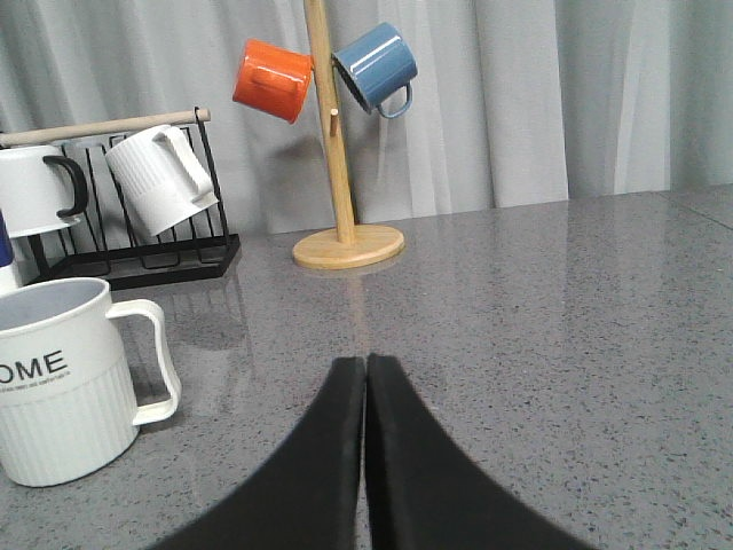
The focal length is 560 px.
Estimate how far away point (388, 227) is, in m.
0.689
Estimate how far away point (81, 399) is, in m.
0.313
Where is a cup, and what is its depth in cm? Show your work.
Pixel: (72, 415)
Endpoints: (90, 279), (90, 472)
Size in the image = 472 - 279 = 193 px
Real size ≈ 11.4 cm
Depth = focal length · real size / size in the image = 560 · 11.4 / 193 = 33.1 cm
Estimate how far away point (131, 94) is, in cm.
72.6
